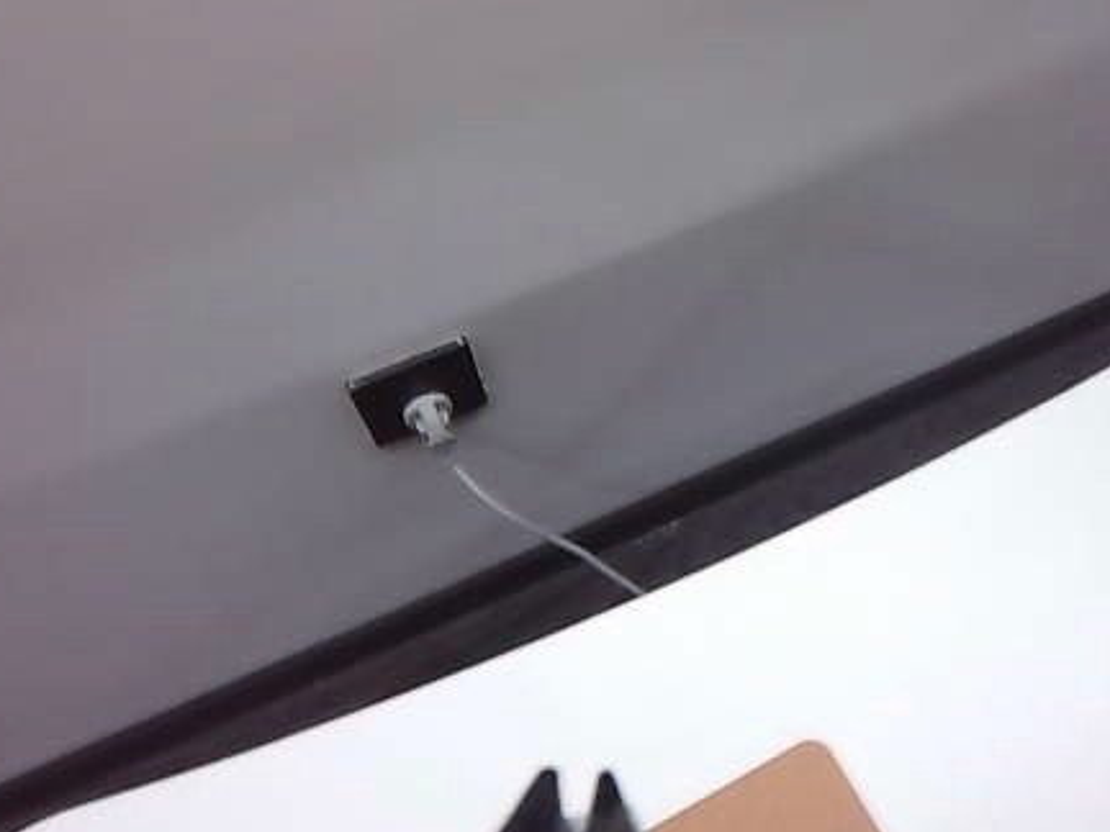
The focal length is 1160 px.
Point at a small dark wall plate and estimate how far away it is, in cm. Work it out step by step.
Pixel: (443, 371)
Endpoints: (361, 414), (479, 370)
Size in pixels = sqrt((479 - 361)^2 + (414 - 370)^2) = 126 px
Physical size: about 8.8 cm
Depth = focal length * physical size / size in pixels = 1160 * 8.8 / 126 = 81.0 cm
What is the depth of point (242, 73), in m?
0.593
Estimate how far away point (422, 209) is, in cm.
71.5
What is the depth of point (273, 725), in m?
1.034
